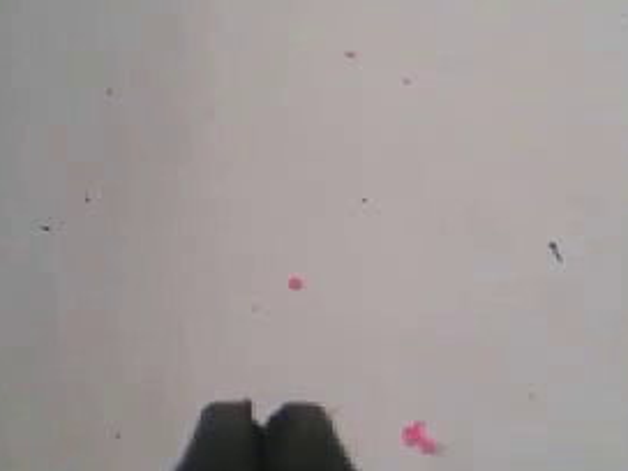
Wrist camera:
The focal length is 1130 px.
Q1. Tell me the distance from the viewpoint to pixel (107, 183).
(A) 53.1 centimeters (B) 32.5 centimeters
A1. B

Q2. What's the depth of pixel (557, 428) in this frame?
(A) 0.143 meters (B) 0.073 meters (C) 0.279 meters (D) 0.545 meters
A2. C

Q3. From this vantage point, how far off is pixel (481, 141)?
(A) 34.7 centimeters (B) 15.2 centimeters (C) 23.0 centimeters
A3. A

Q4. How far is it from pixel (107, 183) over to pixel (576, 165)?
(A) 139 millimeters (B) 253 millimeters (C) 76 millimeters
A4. A

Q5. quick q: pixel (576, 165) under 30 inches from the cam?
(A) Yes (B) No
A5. A

